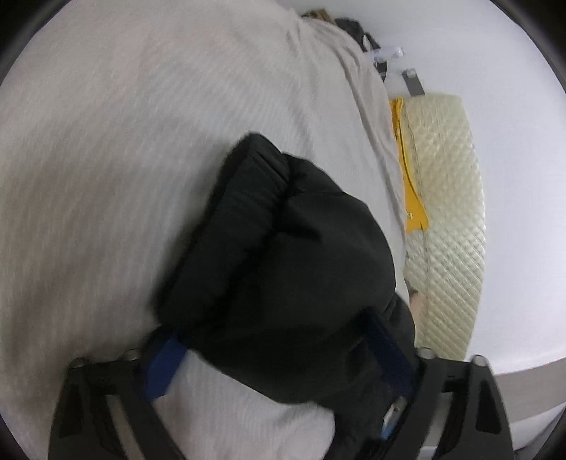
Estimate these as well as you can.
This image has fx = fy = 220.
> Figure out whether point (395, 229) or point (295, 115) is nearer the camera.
point (295, 115)
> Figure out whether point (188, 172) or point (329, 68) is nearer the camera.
point (188, 172)
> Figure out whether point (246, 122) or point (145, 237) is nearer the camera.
point (145, 237)
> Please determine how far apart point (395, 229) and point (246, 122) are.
about 59.8 centimetres
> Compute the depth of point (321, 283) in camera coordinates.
about 8.2 centimetres
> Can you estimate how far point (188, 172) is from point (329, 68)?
about 37.0 centimetres
